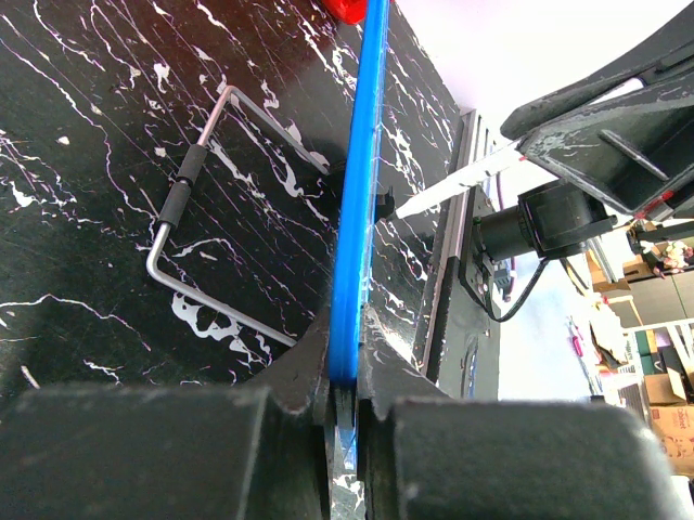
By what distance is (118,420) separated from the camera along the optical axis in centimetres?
3.3

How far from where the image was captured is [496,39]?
2.154ft

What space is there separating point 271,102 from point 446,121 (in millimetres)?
360

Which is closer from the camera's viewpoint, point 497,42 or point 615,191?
point 615,191

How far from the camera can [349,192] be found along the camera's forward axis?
0.101 metres

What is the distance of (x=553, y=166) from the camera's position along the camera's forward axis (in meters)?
0.191

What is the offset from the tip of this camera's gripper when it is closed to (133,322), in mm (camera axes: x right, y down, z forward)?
(-102, 9, 54)

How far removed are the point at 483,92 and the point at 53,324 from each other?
722 millimetres

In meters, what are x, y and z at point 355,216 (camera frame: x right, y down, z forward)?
(0.002, -0.011, 0.098)

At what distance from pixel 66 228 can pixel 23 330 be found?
49 mm

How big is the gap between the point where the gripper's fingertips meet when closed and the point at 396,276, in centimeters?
24.5

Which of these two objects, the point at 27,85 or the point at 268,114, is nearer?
the point at 27,85

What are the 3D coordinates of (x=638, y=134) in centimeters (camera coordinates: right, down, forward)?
(13.2, -5.9, 19.0)

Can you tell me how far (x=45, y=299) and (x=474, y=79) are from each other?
0.709 metres

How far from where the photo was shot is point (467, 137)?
2.160 ft

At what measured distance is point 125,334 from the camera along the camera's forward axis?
0.199m

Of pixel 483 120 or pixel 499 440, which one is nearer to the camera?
pixel 499 440

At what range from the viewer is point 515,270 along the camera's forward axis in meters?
0.654

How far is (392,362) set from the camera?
98 mm

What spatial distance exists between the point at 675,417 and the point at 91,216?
381.4 centimetres

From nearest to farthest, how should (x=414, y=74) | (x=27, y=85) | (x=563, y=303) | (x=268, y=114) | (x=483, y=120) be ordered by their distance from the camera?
(x=27, y=85) < (x=268, y=114) < (x=414, y=74) < (x=483, y=120) < (x=563, y=303)

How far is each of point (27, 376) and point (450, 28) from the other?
0.708 m

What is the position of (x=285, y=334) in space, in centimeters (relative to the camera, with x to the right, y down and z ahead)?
(-4.1, 4.6, 27.4)

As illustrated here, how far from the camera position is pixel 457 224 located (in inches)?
20.19

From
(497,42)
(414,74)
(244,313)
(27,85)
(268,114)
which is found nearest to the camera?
(27,85)

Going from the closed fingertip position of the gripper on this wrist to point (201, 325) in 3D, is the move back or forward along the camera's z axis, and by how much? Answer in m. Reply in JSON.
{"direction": "forward", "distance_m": 0.081}

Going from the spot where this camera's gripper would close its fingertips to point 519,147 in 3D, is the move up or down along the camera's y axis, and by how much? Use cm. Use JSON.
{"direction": "up", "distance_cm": 7.0}
